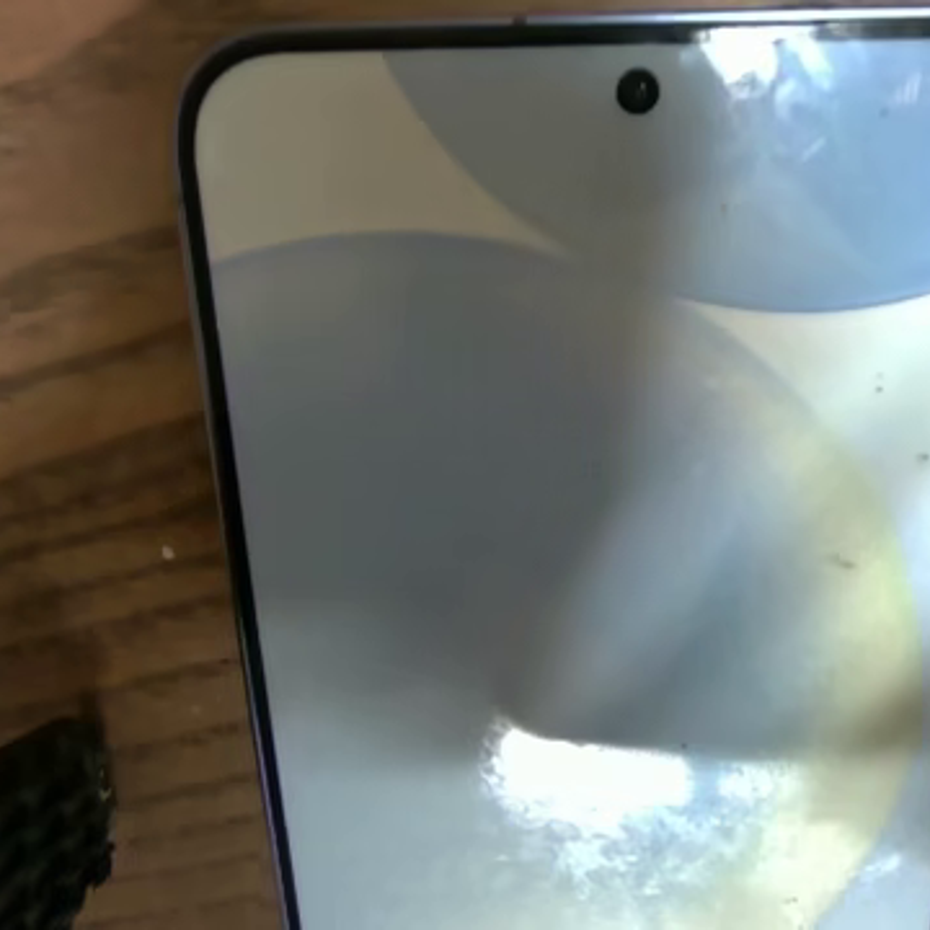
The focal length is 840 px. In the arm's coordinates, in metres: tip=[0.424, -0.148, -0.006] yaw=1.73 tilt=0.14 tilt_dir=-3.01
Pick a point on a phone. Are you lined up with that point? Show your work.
Phone: pixel (641, 517)
Spot straight below the gripper: (502, 763)
Offset right in the picture ≈ 0.012 m
Offset up in the picture ≈ 0.033 m
Picture right, in the arm's axes = (cos(yaw), sin(yaw)) = (cos(1.73), sin(1.73)) = (-0.159, 0.987)
Picture up, in the arm's axes = (-sin(yaw), cos(yaw)) = (-0.987, -0.159)
Move = offset right × picture right + offset up × picture up = 0.012 × (-0.159, 0.987) + 0.033 × (-0.987, -0.159) = (-0.034, 0.007) m
Goal = tip + move = (0.424, -0.148) + (-0.034, 0.007) = (0.390, -0.141) m
Distance to move = √((-0.034)² + 0.007²) = 0.035 m
Lined up (within 0.02 m)? 0.035 ≥ 0.02, so no
